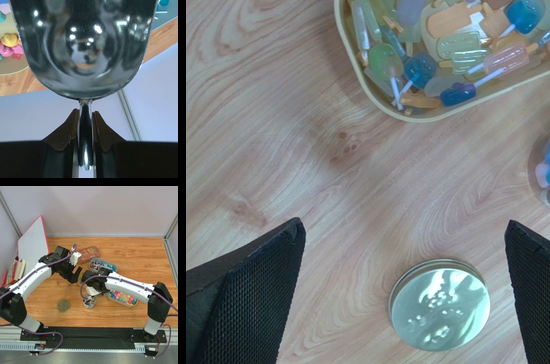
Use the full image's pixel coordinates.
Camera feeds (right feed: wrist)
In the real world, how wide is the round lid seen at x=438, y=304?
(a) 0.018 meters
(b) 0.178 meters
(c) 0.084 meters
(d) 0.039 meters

c

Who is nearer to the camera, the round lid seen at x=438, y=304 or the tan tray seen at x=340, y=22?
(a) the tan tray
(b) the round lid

a

